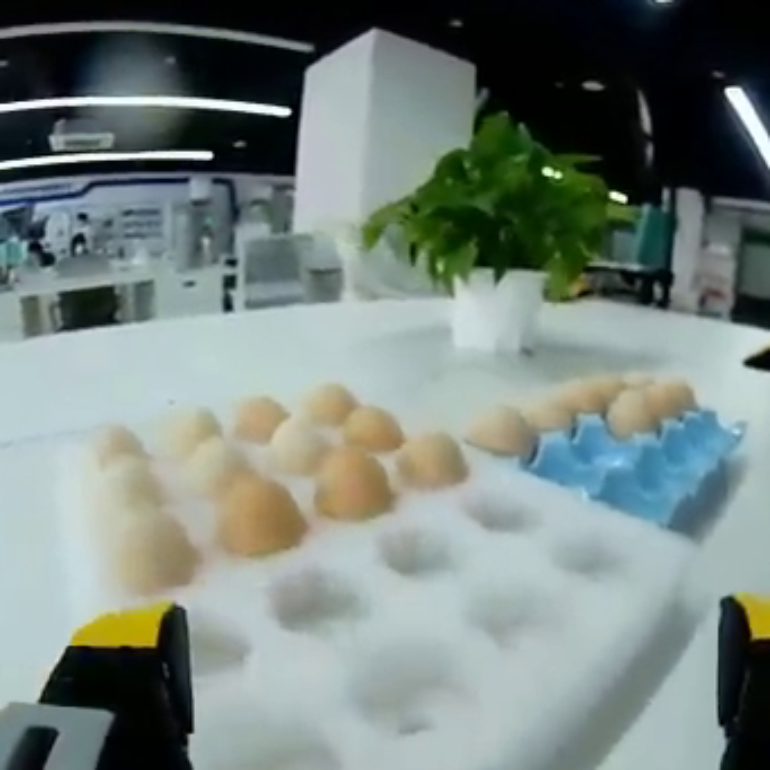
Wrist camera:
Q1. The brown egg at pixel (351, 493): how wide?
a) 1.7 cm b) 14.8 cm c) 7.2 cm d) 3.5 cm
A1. d) 3.5 cm

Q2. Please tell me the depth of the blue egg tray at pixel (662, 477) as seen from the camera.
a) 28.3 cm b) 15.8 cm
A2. a) 28.3 cm

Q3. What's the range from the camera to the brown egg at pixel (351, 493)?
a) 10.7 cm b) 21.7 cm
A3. b) 21.7 cm

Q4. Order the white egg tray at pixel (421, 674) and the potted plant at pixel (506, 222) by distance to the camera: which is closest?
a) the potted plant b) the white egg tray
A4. b) the white egg tray

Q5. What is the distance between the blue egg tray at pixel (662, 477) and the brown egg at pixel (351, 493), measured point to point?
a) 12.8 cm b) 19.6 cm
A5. b) 19.6 cm

